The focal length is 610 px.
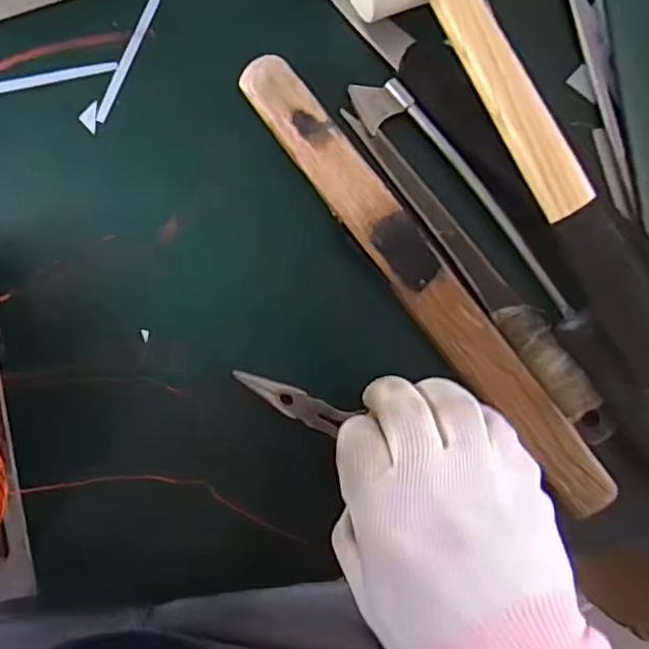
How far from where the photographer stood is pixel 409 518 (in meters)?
0.254

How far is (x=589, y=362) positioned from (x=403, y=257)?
4.09 inches

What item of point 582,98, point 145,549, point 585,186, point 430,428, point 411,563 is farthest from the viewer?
point 145,549

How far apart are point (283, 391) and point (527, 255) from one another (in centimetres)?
14.1

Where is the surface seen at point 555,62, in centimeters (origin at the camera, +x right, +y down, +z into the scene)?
(11.9, -14.1, 34.8)

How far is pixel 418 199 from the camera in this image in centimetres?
33.7

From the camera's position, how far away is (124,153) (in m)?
0.333

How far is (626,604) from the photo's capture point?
0.756 metres

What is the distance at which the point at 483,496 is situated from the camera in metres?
0.262

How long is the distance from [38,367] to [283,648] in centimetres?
30.5

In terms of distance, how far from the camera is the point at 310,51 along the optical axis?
332mm

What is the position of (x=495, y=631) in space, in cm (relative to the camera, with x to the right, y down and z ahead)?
(6.1, 11.6, 24.9)

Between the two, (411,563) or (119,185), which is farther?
(119,185)

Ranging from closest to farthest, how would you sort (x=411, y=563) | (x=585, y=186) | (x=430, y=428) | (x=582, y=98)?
(x=411, y=563) < (x=430, y=428) < (x=585, y=186) < (x=582, y=98)

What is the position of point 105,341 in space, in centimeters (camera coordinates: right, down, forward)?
(-12.8, 1.0, 33.7)

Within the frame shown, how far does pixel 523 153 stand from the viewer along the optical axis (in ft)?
1.024

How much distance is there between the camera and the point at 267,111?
0.316m

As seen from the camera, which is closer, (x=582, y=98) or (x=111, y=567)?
(x=582, y=98)

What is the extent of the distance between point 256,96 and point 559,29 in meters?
0.166

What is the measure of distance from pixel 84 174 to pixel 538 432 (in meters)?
0.277

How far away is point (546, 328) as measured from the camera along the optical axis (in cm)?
33.0

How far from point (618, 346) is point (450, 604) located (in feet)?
0.475

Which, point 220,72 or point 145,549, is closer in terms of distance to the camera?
point 220,72
